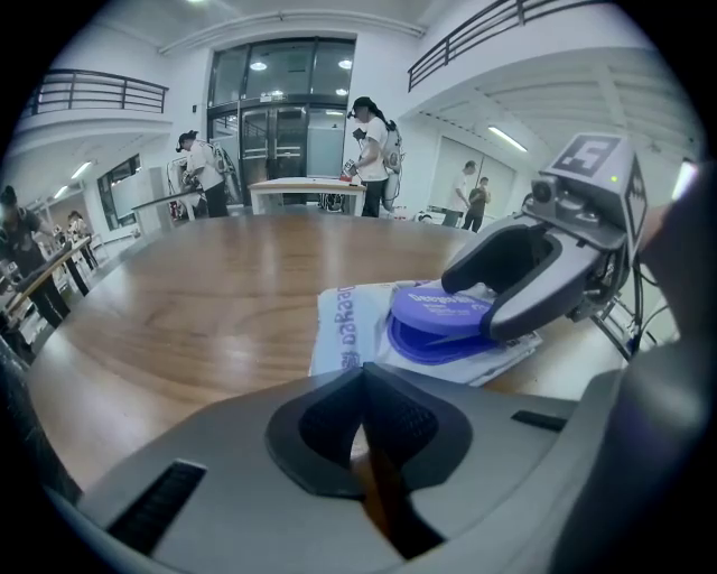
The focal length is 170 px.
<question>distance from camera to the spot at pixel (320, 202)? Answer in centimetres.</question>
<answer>373.0 centimetres</answer>
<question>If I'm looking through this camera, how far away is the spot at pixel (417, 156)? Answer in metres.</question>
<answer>3.472 metres</answer>
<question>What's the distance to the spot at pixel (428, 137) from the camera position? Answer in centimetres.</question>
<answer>319.7 centimetres</answer>
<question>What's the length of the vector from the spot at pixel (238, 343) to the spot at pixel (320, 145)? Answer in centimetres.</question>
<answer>466.6 centimetres</answer>
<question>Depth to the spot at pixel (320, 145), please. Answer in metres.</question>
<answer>3.259 metres</answer>
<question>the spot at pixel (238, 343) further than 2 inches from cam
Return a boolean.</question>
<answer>true</answer>
